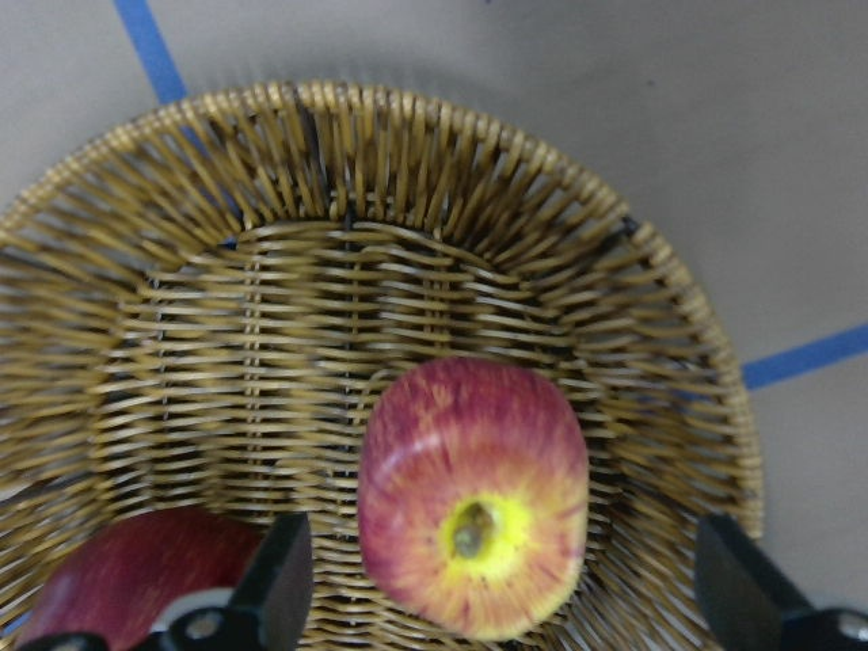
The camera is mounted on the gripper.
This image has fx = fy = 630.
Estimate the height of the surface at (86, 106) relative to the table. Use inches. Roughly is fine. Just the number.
0
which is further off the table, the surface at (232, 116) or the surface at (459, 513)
surface at (459, 513)
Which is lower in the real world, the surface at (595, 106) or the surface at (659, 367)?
surface at (595, 106)
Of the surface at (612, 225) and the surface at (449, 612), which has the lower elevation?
surface at (612, 225)
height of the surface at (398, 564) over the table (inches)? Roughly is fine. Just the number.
3
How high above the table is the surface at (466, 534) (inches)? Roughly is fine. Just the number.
3
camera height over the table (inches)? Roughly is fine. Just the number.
8
